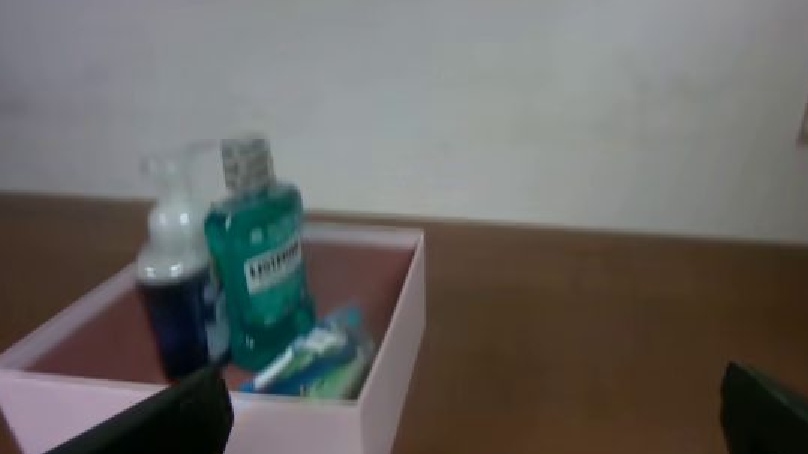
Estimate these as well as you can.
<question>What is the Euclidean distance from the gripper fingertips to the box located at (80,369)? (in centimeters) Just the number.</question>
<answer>31.3</answer>
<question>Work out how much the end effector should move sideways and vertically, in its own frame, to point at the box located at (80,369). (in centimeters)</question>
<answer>left by 23.5 and down by 13.7</answer>
